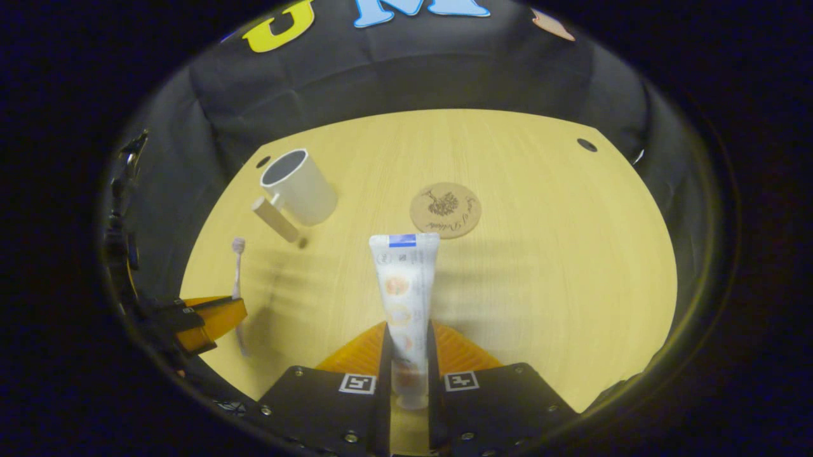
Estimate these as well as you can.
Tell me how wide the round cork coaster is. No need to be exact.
approximately 87 mm

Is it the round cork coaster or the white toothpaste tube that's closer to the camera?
the white toothpaste tube

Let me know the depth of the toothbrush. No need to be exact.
approximately 163 mm

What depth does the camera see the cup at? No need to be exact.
approximately 213 mm

